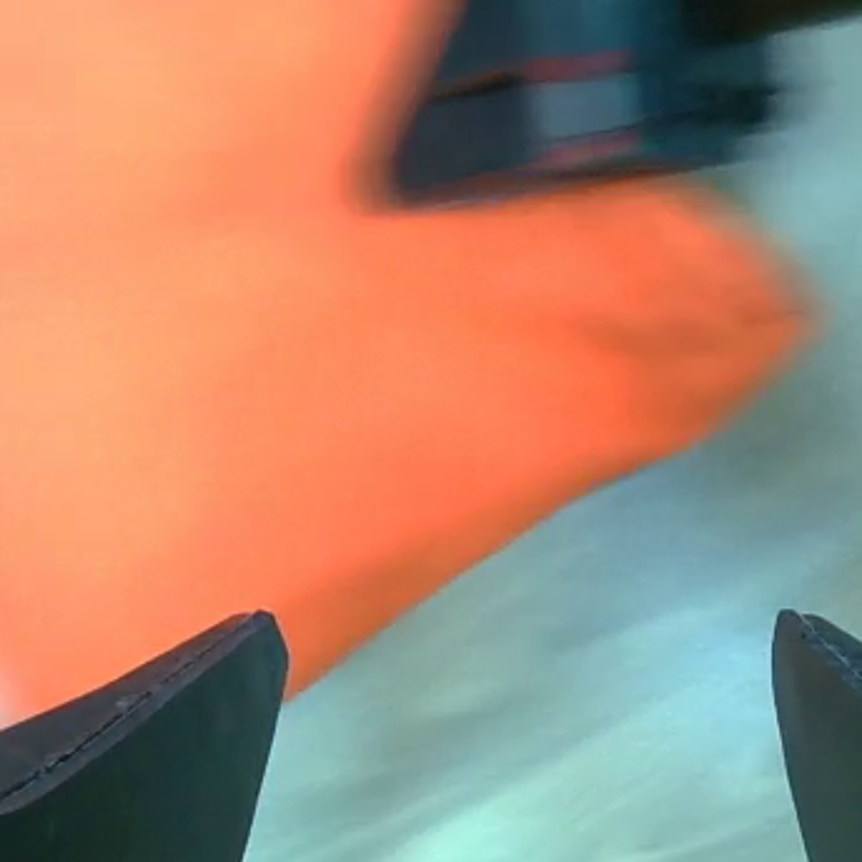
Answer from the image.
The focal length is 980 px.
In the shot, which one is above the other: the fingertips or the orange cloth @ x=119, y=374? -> the orange cloth @ x=119, y=374
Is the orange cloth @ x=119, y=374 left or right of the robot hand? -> left
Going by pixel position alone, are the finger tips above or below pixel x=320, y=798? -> above
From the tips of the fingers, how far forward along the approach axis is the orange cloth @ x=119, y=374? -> 11.8 centimeters
